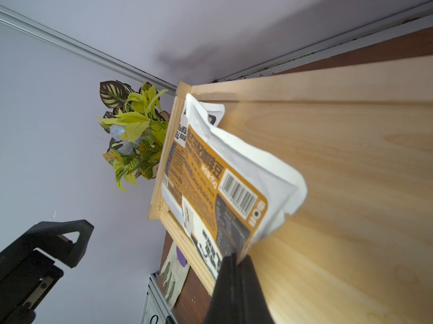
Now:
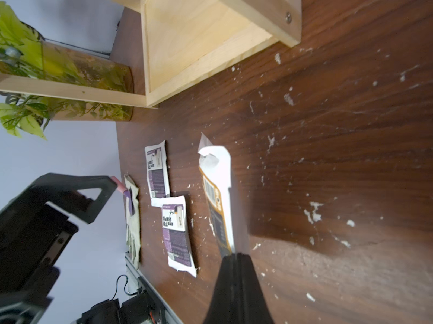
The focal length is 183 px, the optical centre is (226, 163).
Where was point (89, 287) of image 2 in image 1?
[112, 305]
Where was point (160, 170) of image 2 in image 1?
hidden
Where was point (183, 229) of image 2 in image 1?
out of view
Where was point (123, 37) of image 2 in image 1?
hidden
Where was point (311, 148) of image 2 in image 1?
out of view
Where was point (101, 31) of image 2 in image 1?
[194, 81]
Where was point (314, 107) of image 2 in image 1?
out of view
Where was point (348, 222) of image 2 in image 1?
out of view
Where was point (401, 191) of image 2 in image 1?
out of view
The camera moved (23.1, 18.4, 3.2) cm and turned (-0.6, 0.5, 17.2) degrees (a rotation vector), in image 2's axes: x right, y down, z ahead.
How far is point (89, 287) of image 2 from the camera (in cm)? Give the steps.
In image 1: (112, 305)
Lens distortion: small, but non-square pixels can throw off triangulation
Estimated depth ≈ 67.3 cm
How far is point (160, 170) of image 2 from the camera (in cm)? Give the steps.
In image 1: hidden, so can't triangulate
Estimated depth ≈ 35.3 cm
